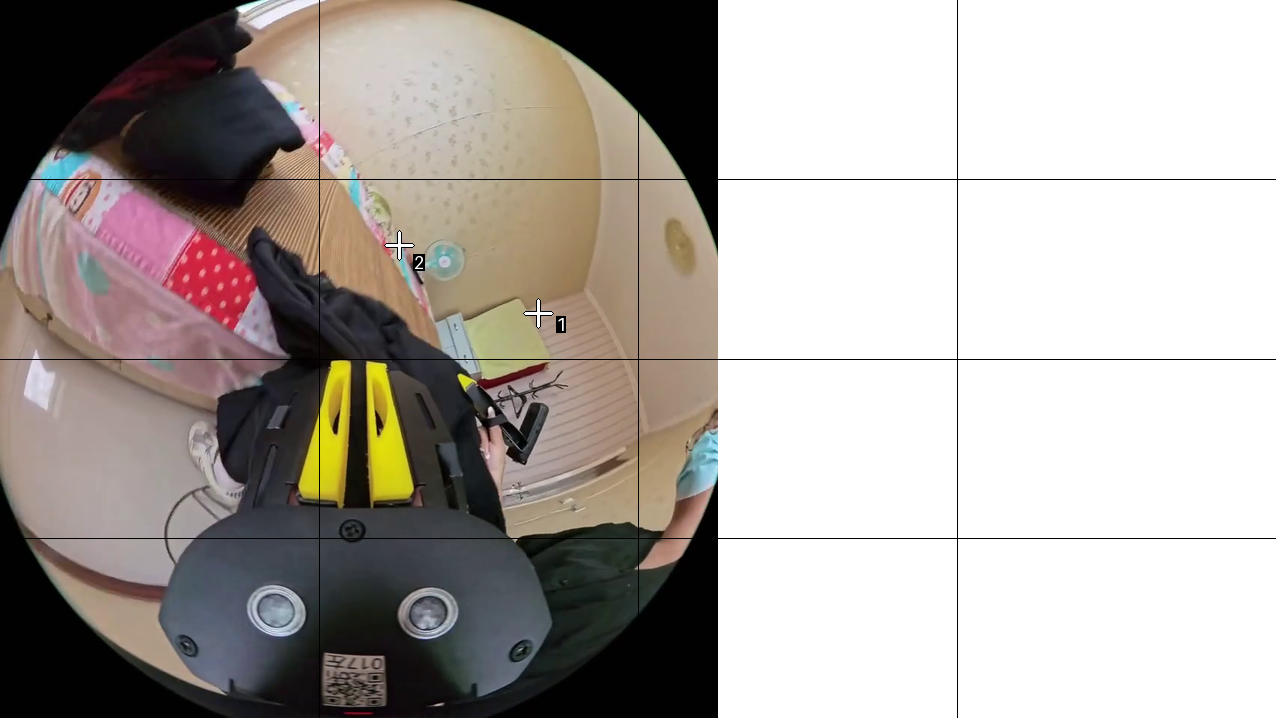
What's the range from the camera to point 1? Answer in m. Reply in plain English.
Somewhere near 2.27 meters.
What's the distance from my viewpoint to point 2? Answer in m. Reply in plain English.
Its depth is about 1.46 meters.
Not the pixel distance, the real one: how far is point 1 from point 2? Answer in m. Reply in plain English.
Best guess: 2.34 meters.
